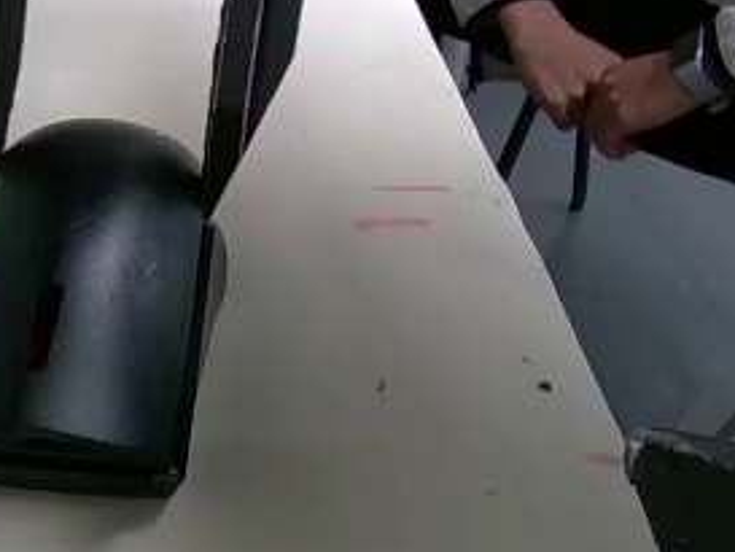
(1) How far away from the viewer does the cover at pixel (71, 300) sit (inches)? Format: JSON
Solution: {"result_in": 8.2}
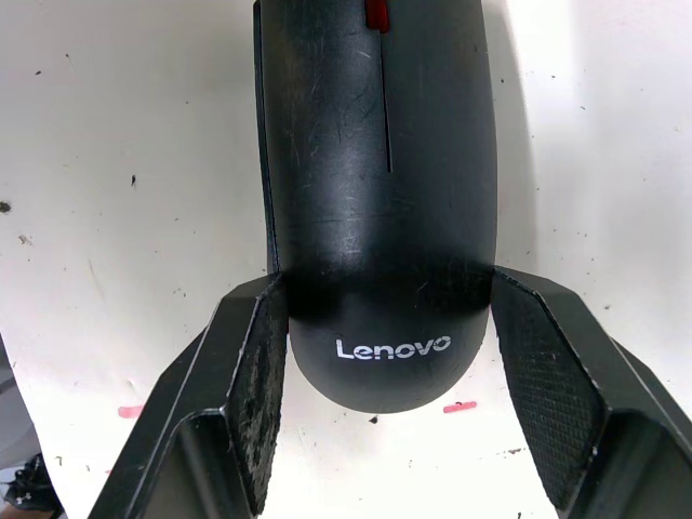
(2) How far away from the viewer does the mouse cover at pixel (380, 163) sit (inches)? Format: JSON
Solution: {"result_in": 3.3}
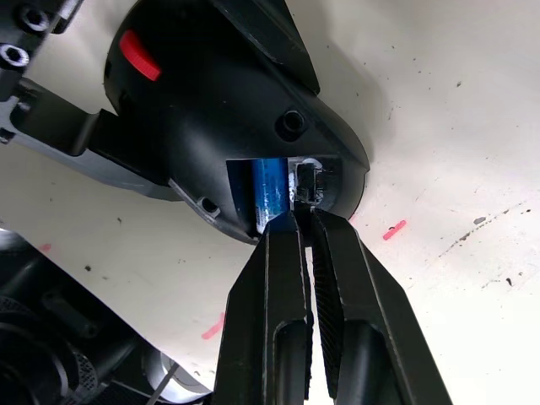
(3) How far away from the viewer does the surface at (532, 257) sit (inches)? Format: JSON
Solution: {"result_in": 5.0}
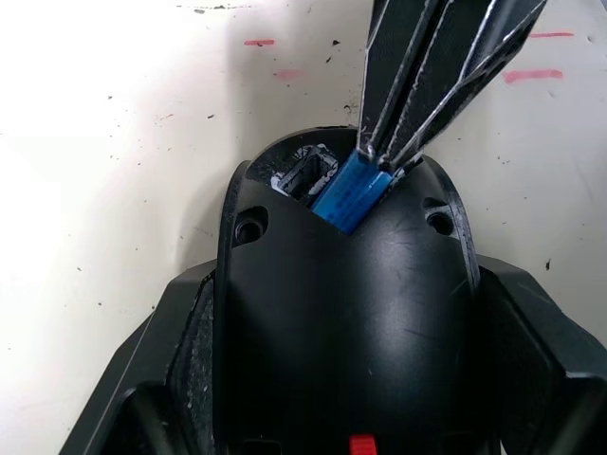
(4) How far away from the viewer does the blue battery at pixel (353, 190) sit (inches)? Format: JSON
Solution: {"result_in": 3.0}
